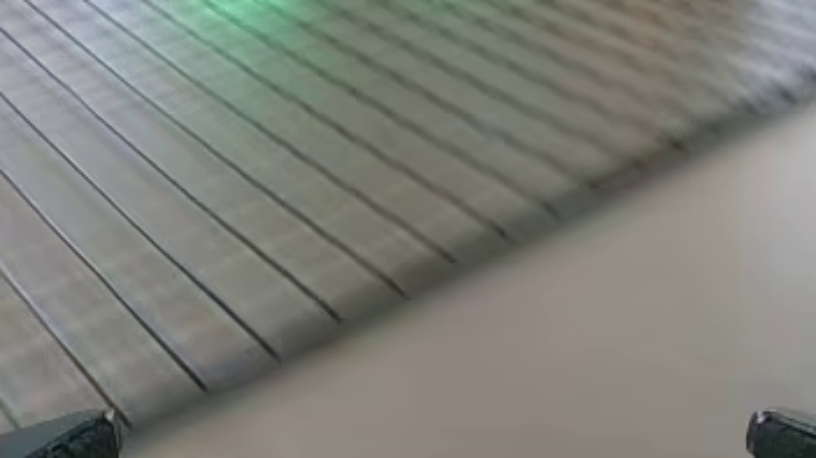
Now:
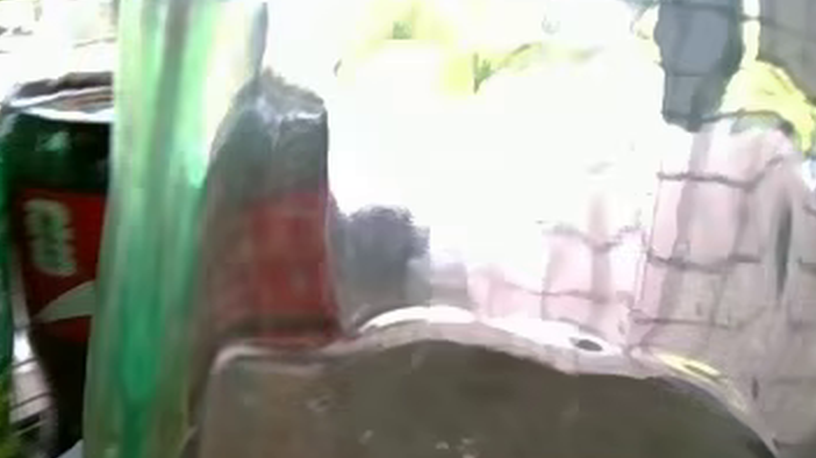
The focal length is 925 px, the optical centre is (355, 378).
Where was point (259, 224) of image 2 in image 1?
out of view
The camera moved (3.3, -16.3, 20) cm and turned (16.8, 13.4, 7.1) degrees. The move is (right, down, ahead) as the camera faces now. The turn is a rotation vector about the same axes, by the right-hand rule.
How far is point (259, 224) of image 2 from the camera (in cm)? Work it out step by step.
Same point in image 1: out of view, so can't triangulate
Depth by eye ≈ 8.6 cm
